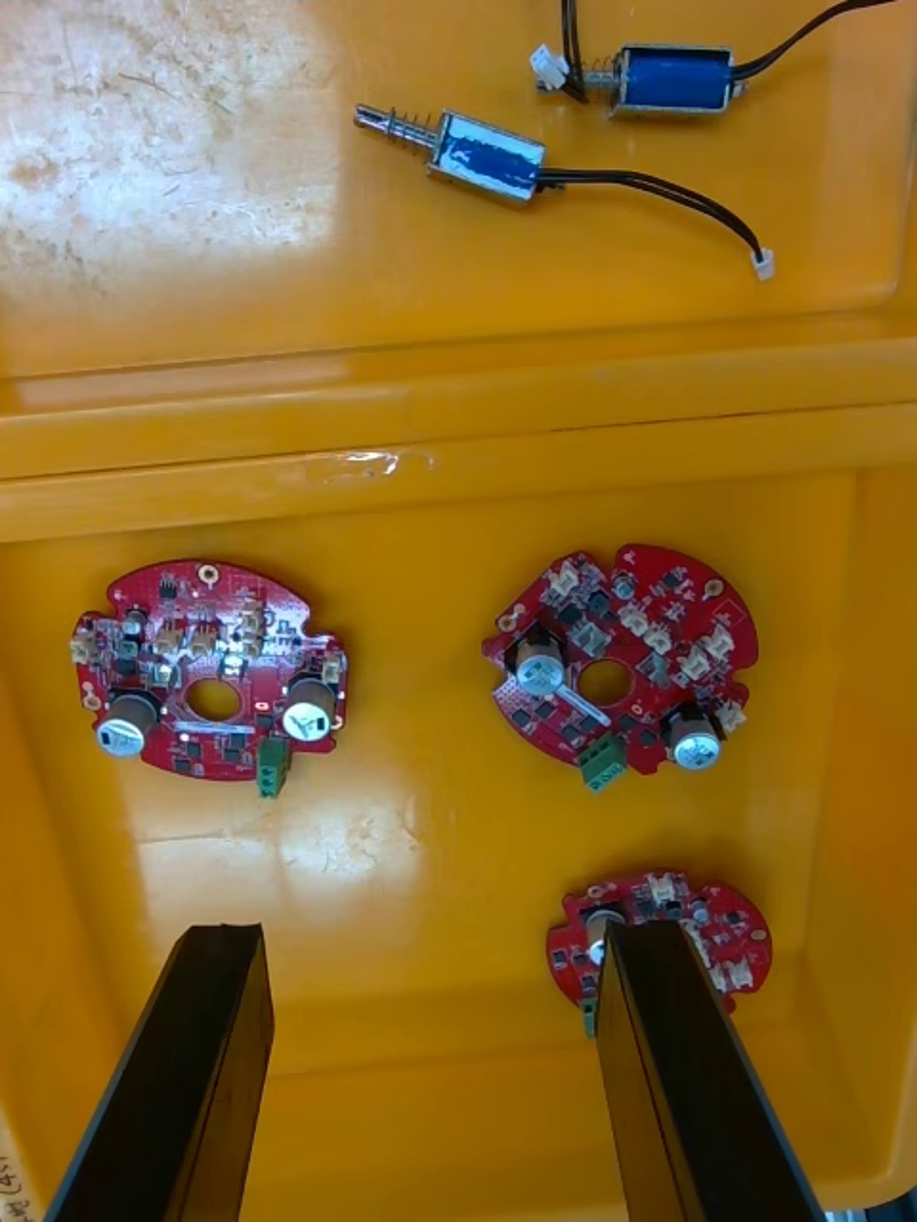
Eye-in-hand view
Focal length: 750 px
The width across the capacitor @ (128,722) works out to 1.4 cm.
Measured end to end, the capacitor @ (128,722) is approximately 2.1 cm.
